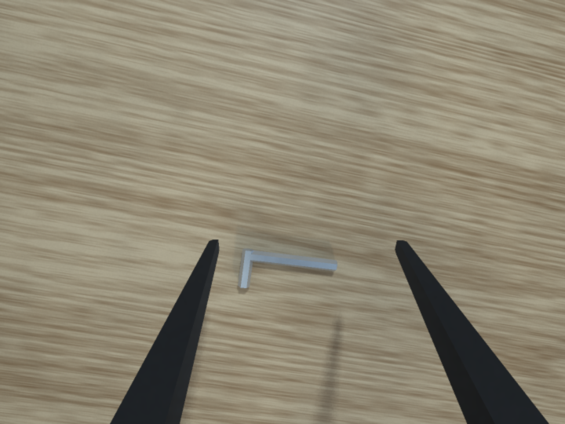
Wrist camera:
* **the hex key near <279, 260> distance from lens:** 173mm
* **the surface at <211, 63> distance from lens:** 165mm
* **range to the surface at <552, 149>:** 184mm
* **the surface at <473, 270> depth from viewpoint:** 188mm
